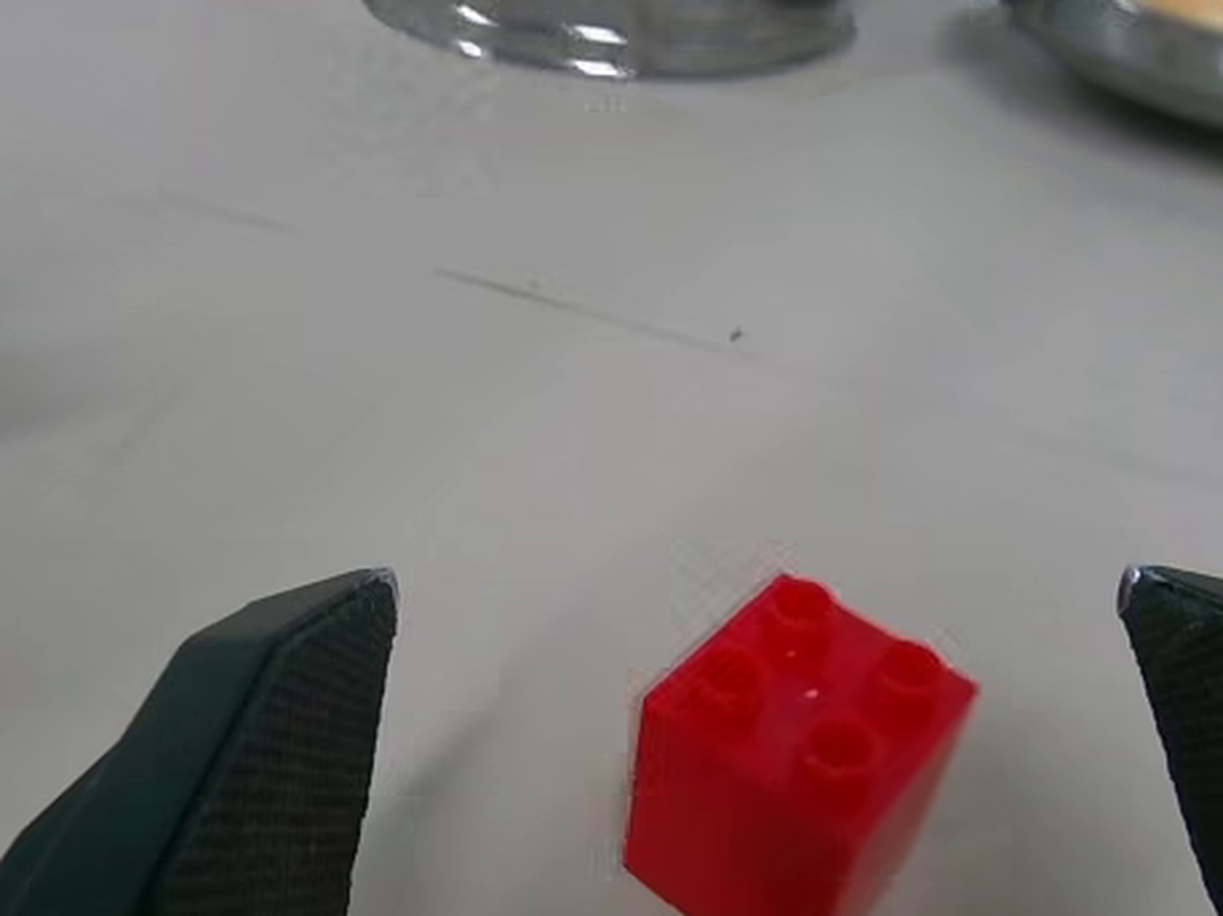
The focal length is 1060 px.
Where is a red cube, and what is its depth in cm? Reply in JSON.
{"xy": [799, 770], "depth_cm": 11.6}
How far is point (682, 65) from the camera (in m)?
0.403
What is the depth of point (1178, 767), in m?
0.092
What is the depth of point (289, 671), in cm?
7.5
